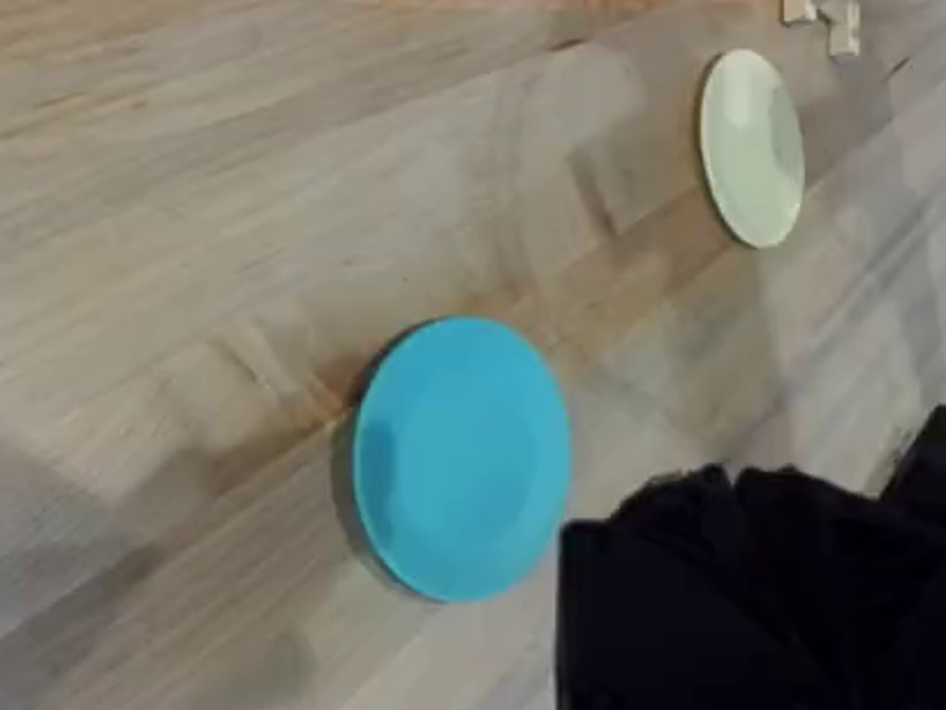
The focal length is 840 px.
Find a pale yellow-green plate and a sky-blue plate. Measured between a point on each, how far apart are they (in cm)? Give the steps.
Pale yellow-green plate: pixel (748, 116), depth: about 50.3 cm
Sky-blue plate: pixel (461, 463), depth: about 34.4 cm
Gap in the image plane: about 25.4 cm
Depth gap = 50.3 - 34.4 = 15.9 cm
Straight-line distance = sqrt(gap in the image plane^2 + depth gap^2) = sqrt(25.4^2 + 15.9^2) = 30.0 cm
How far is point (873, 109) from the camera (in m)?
0.641
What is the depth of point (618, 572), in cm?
15.1
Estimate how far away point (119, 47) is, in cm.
25.4
